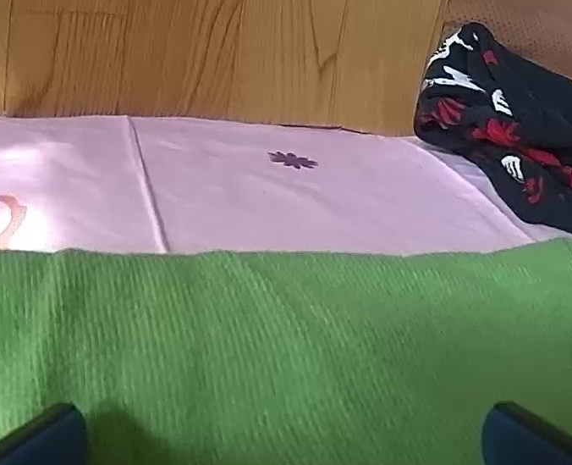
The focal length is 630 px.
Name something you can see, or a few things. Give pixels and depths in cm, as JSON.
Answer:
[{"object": "pink bedsheet", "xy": [277, 181], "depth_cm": 40.7}, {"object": "brown cushion", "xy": [557, 3], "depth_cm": 58.4}, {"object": "green knit garment", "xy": [244, 359], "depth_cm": 17.7}]

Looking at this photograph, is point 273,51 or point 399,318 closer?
point 399,318

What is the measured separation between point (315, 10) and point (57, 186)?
0.904 feet

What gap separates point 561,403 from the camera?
189 mm

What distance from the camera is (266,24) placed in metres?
0.49

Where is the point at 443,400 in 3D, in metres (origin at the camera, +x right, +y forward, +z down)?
(0.047, 0.181, 0.050)

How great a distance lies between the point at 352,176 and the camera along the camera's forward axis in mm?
444

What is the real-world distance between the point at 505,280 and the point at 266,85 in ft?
1.07

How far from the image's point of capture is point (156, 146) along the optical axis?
0.42m

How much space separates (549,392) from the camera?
19.2 centimetres

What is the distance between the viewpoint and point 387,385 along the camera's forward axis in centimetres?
18.1

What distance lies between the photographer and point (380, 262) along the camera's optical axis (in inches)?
9.13

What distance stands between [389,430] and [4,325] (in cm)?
11.1

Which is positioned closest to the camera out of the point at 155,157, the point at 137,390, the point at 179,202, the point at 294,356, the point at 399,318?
the point at 137,390

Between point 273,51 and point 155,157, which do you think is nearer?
point 155,157

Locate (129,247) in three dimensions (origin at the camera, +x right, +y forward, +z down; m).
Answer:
(-0.073, 0.288, 0.007)

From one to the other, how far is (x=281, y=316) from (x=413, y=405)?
48mm

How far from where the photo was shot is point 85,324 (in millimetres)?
170
